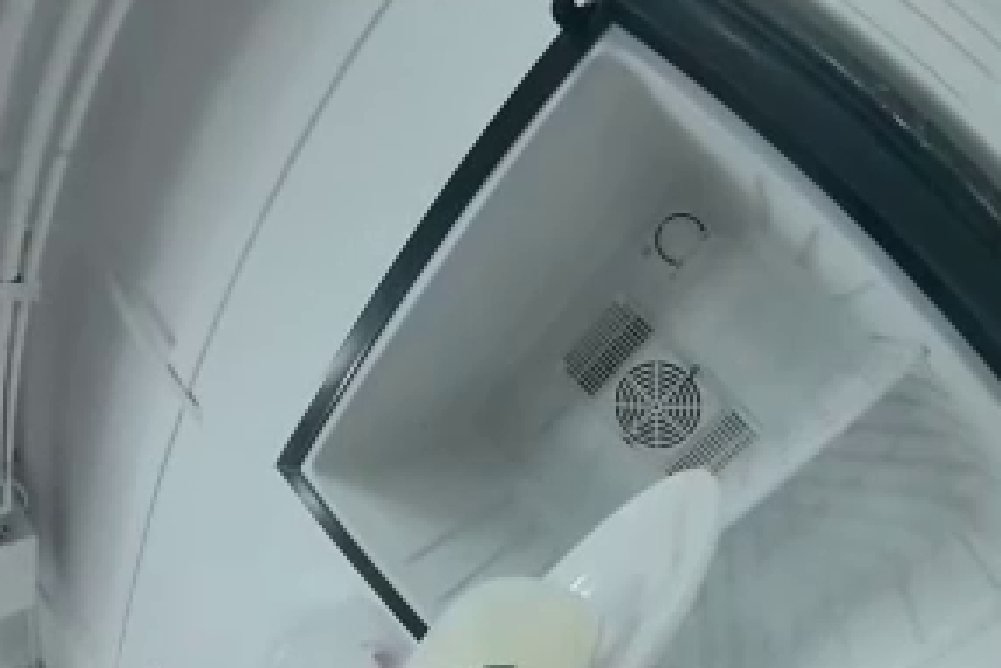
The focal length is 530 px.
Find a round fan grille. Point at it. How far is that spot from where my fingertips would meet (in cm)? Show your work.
Where the fingertips would meet: at (550, 659), depth ~ 10.7 cm
Round fan grille: at (659, 403), depth ~ 47.4 cm
Ahead = object depth - fingertip depth = 47.4 - 10.7 = 36.7 cm
Right of the fingertips ~ 7.6 cm
Down from the fingertips ~ -6.0 cm
Distance = sqrt(ahead**2 + right**2 + down**2) = sqrt(36.7**2 + 7.6**2 + (-6.0)**2) = 38.0 cm
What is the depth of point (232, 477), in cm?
147.2
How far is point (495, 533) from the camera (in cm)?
47.8
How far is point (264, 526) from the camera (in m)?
1.45
